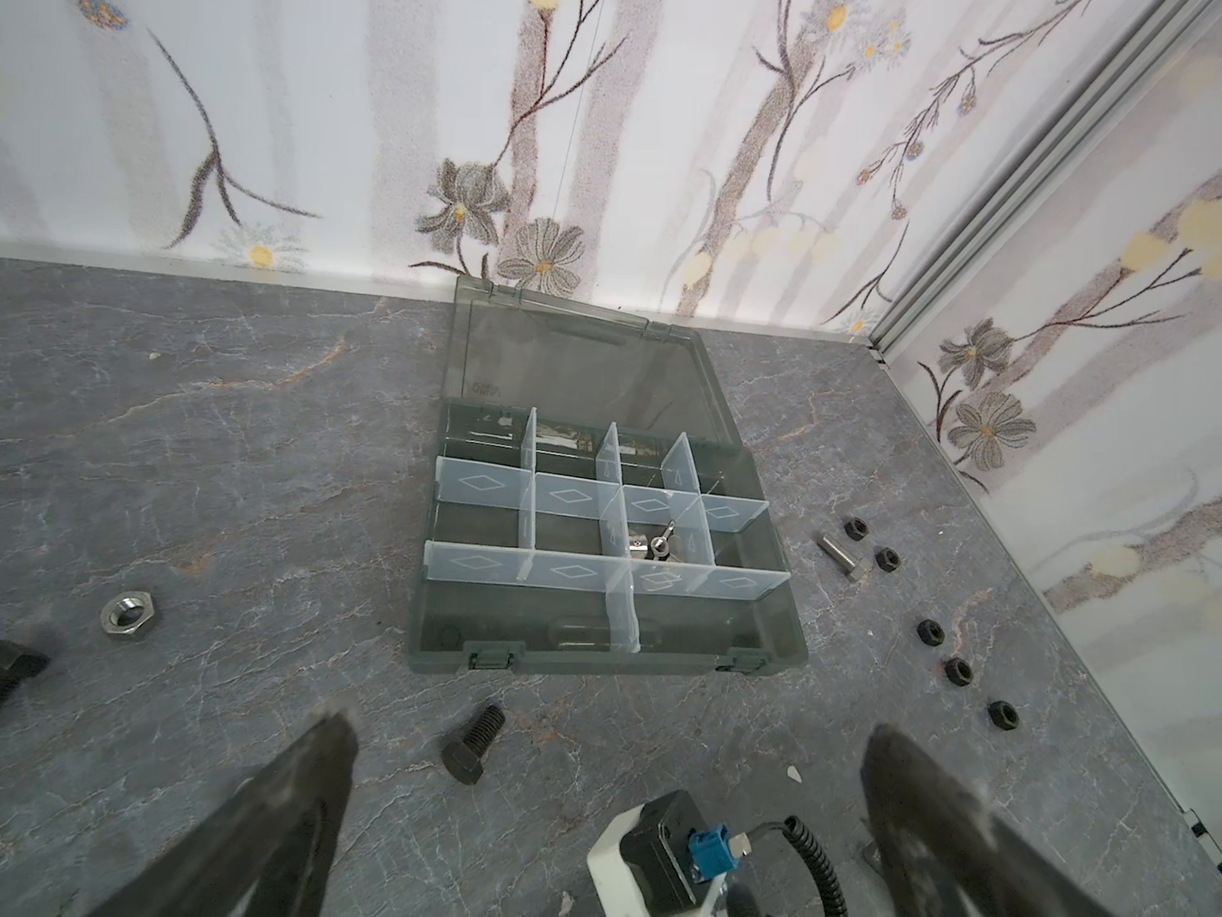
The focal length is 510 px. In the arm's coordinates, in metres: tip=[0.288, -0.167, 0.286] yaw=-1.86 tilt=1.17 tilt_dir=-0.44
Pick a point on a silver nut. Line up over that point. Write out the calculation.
Silver nut: at (127, 616)
Where the gripper would land: (440, 849)
Error right in the image: about -0.205 m
Error up in the image: about 0.106 m
Image right, in the arm's axes = (cos(yaw), sin(yaw)) = (cos(-1.86), sin(-1.86)) = (-0.285, -0.958)
Image up, in the arm's axes = (-sin(yaw), cos(yaw)) = (0.958, -0.285)
Move = error right * image right + error up * image up = -0.205 * (-0.285, -0.958) + 0.106 * (0.958, -0.285) = (0.160, 0.166) m
Target = tip + move = (0.288, -0.167) + (0.160, 0.166) = (0.448, -0.001) m
Distance to move = sqrt(0.160^2 + 0.166^2) = 0.231 m
Lined up before moving (within 0.02 m)? 0.231 >= 0.02, so no
